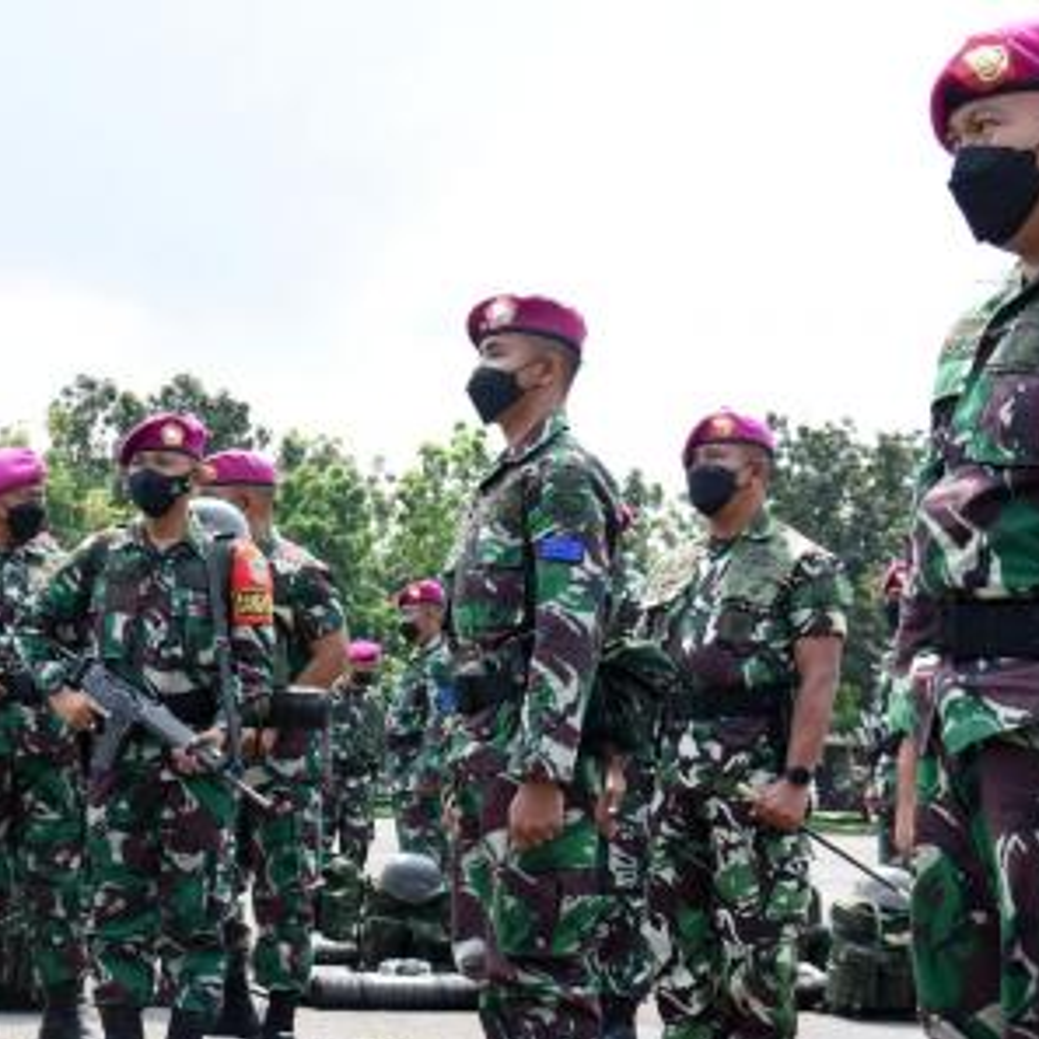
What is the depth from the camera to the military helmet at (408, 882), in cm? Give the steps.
Edges: (371, 879), (446, 879)
Actual size across the line of sight ≈ 40.8 cm
Size in the image = 446 - 371 = 75 px
Focal length ≈ 2140 px
Depth = focal length * actual size / size in the image = 2140 * 40.8 / 75 = 1164.2 cm
